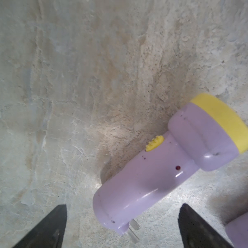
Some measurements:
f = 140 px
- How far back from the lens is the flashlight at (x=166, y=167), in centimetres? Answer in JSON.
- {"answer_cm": 9.5}
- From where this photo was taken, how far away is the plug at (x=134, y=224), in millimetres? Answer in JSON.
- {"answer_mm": 145}
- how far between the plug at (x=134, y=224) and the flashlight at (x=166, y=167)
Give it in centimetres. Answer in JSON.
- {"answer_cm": 9.1}
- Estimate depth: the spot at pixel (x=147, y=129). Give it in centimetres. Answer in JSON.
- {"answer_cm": 12.4}
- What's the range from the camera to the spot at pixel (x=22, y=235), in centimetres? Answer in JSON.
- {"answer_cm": 15.5}
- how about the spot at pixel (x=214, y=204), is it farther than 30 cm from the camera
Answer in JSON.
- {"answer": false}
